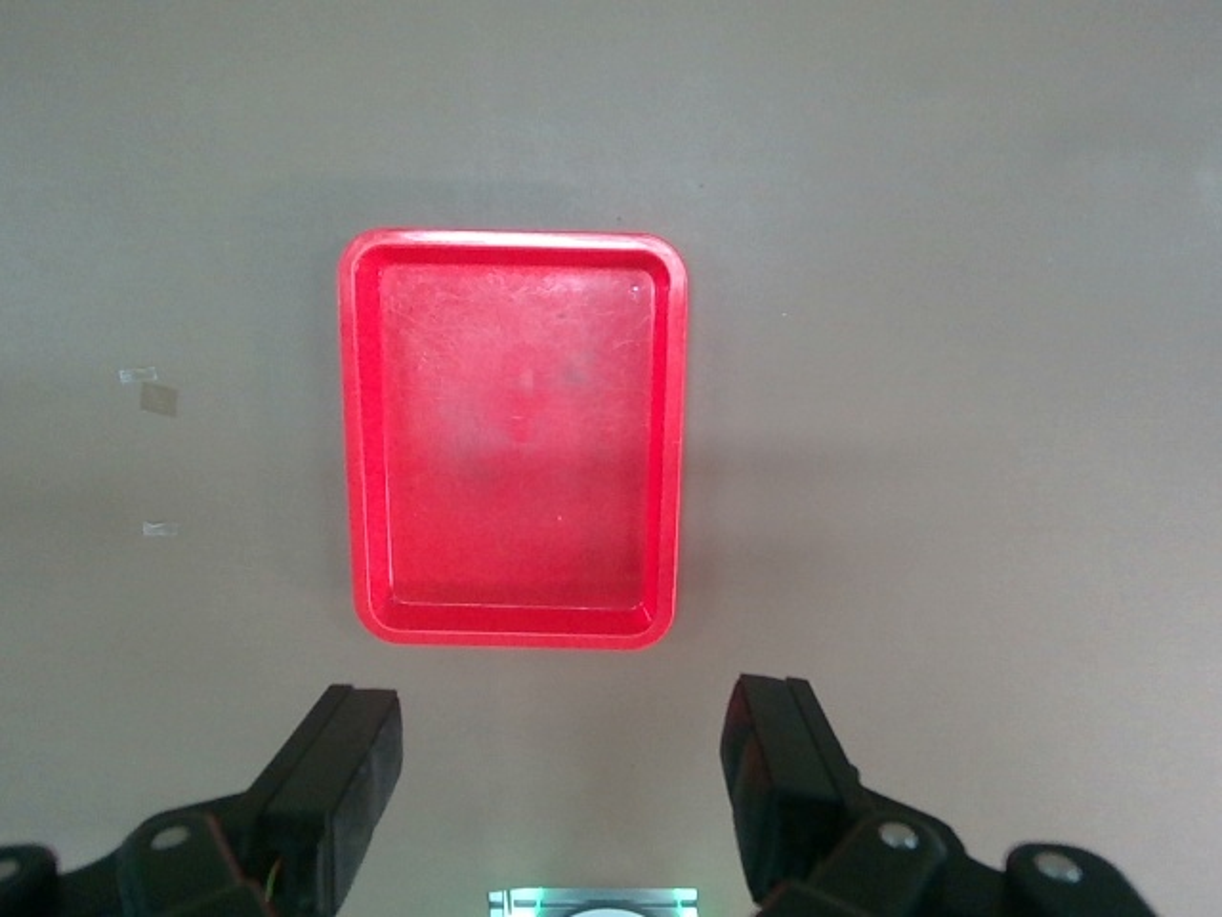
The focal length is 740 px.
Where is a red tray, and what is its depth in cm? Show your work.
Location: (516, 358)
Endpoints: (504, 644), (514, 233)
Span in the image = √((514 − 504)² + (644 − 233)²) = 411 px
Actual span ≈ 32.8 cm
Depth = focal length × actual span / span in the image = 740 × 32.8 / 411 = 59.1 cm
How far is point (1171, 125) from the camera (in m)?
0.555
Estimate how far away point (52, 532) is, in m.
0.629
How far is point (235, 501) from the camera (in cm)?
62.2
